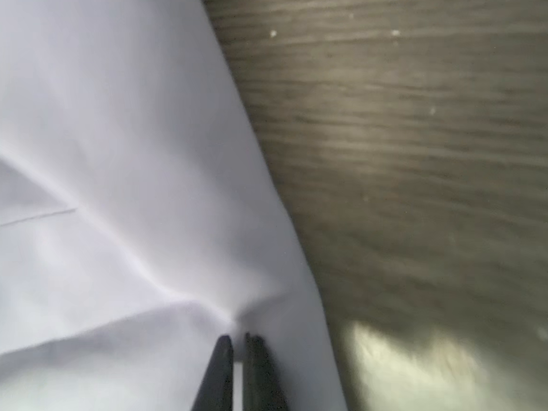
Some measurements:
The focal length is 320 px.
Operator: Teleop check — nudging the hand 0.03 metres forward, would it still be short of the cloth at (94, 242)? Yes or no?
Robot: no
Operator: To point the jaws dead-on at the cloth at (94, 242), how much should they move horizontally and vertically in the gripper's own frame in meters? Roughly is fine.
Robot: 0.05 metres left and 0.02 metres up
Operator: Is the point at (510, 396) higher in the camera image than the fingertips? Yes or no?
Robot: no
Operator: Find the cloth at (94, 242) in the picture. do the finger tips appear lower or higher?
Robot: lower
